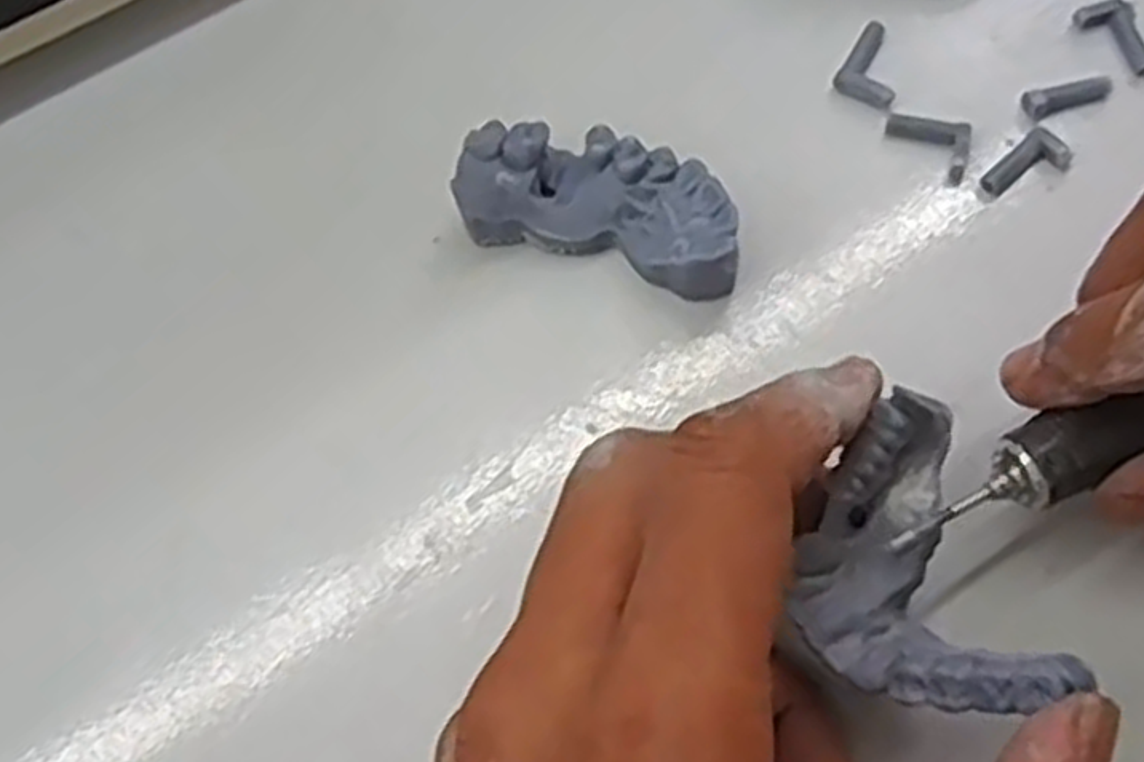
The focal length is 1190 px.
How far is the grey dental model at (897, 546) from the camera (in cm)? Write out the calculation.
Endpoints: (878, 399), (1046, 708)
Actual span ~ 6.6 cm
Span in the image = sqrt((1046 - 878)**2 + (708 - 399)**2) = 352 px
Depth = focal length * actual span / span in the image = 1190 * 6.6 / 352 = 22.3 cm
